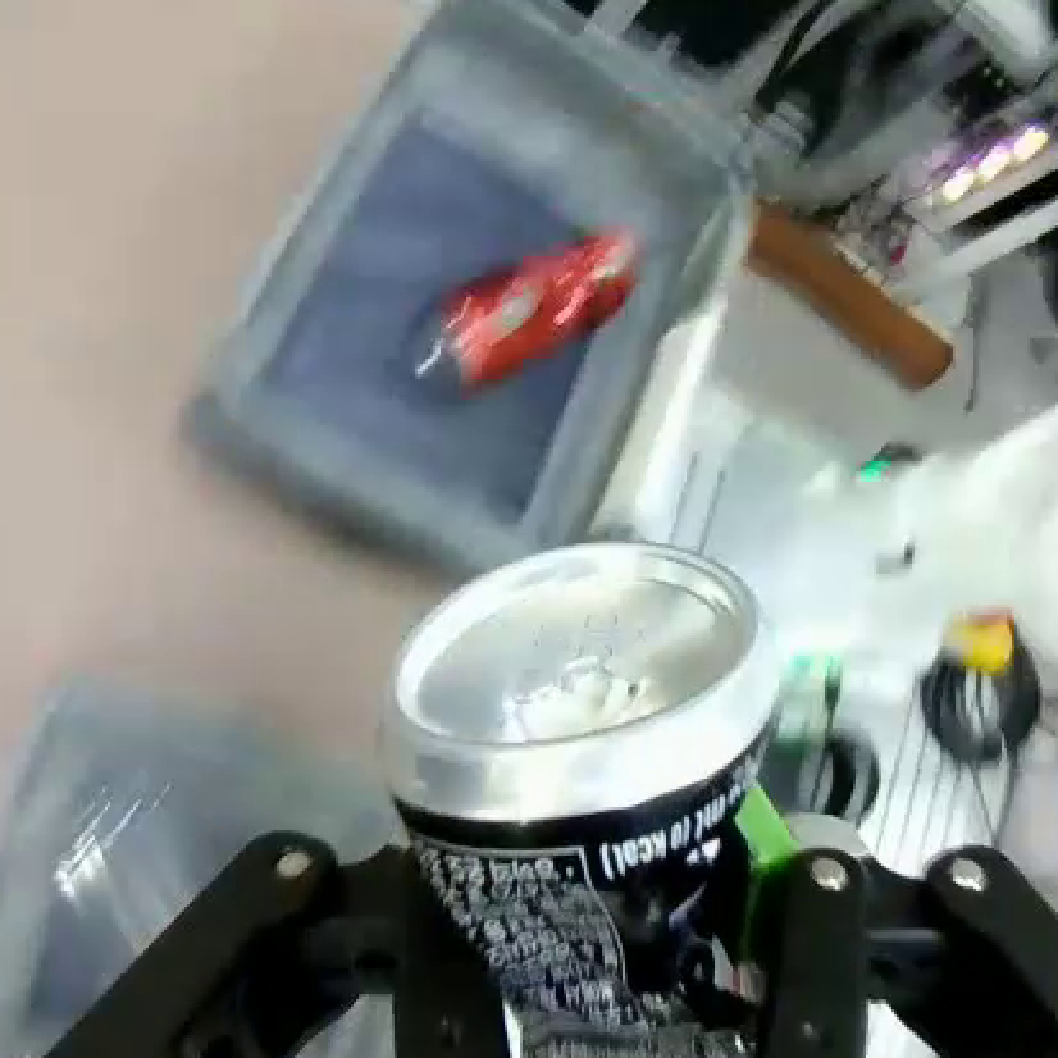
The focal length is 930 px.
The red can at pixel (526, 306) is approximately 5.8 cm in width.
